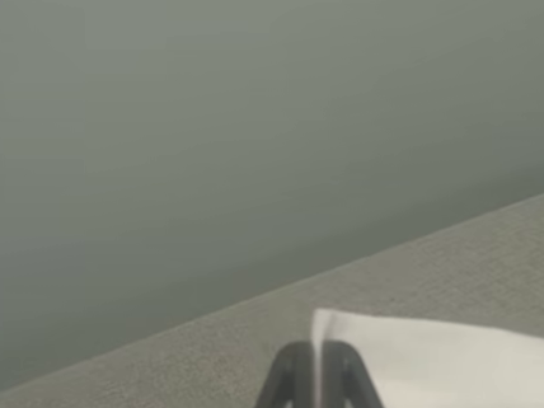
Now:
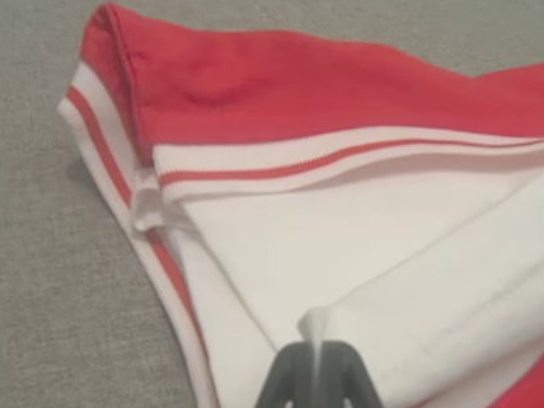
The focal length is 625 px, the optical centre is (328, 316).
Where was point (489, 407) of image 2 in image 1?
out of view
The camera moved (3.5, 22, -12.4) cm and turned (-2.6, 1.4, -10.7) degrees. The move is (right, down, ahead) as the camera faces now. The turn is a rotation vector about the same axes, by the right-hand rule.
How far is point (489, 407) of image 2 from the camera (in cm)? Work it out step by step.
Same point in image 1: out of view, so can't triangulate
Depth by eye ≈ 14.8 cm
